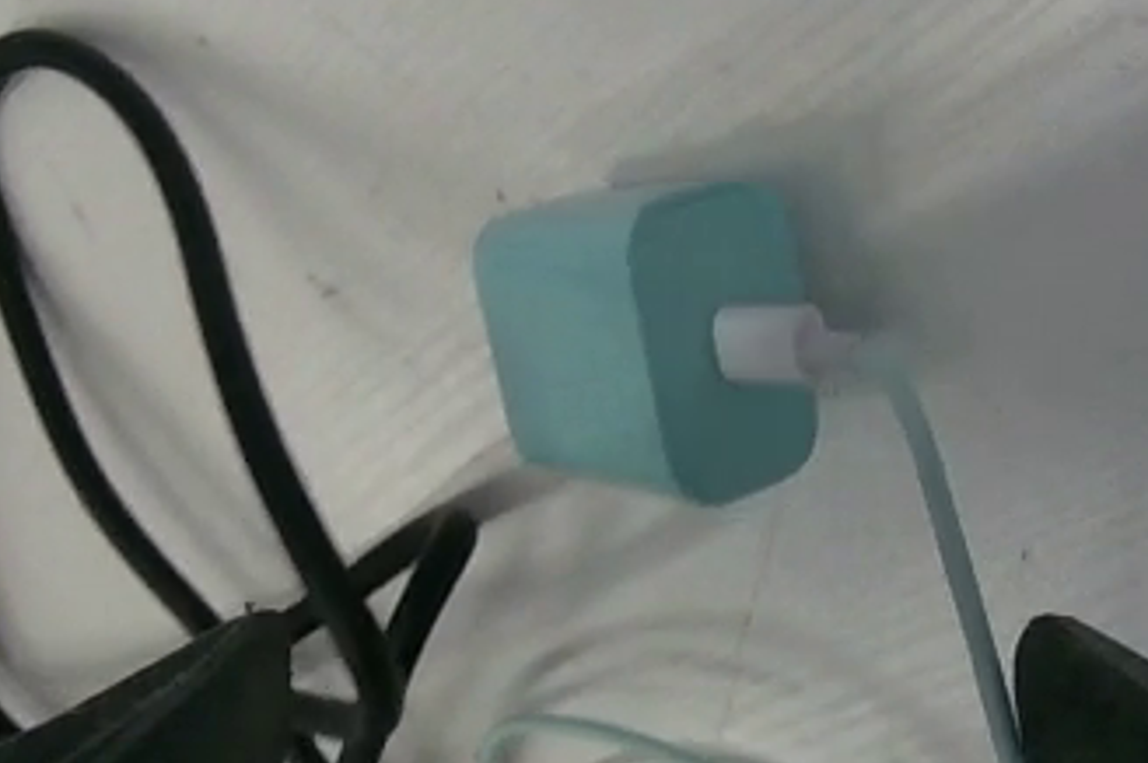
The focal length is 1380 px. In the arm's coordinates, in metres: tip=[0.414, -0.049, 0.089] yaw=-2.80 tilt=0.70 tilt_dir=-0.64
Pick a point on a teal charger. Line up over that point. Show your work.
Teal charger: pixel (610, 285)
Where the gripper would land: (868, 460)
Offset right in the image ≈ -0.020 m
Offset up in the image ≈ 0.034 m
Image right, in the arm's axes = (cos(yaw), sin(yaw)) = (cos(-2.80), sin(-2.80)) = (-0.942, -0.335)
Image up, in the arm's axes = (-sin(yaw), cos(yaw)) = (0.335, -0.942)
Move = offset right · image right + offset up · image up = -0.020 · (-0.942, -0.335) + 0.034 · (0.335, -0.942) = (0.030, -0.025) m
Target = tip + move = (0.414, -0.049) + (0.030, -0.025) = (0.444, -0.074) m
Distance to move = √(0.030² + (-0.025)²) = 0.039 m
Lined up before moving (within 0.02 m)? 0.039 ≥ 0.02, so no
